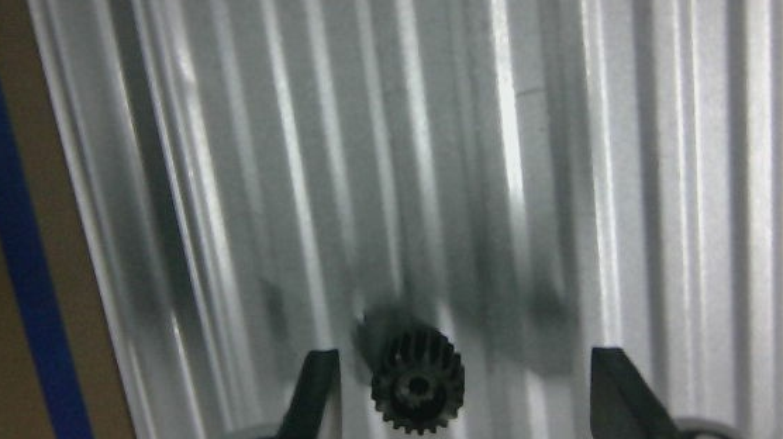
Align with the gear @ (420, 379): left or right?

left

